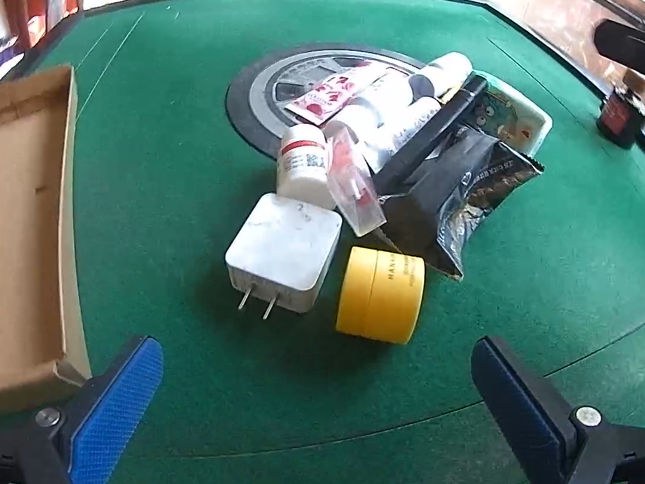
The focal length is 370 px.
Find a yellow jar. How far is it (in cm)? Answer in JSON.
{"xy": [380, 294], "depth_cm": 14.3}
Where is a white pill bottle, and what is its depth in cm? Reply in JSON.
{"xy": [302, 164], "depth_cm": 19.0}
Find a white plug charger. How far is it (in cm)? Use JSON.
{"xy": [283, 253], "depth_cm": 16.4}
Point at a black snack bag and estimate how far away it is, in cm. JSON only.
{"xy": [459, 195], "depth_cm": 18.5}
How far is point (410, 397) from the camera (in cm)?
14.9
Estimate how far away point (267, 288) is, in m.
0.163
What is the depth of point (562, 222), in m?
0.232
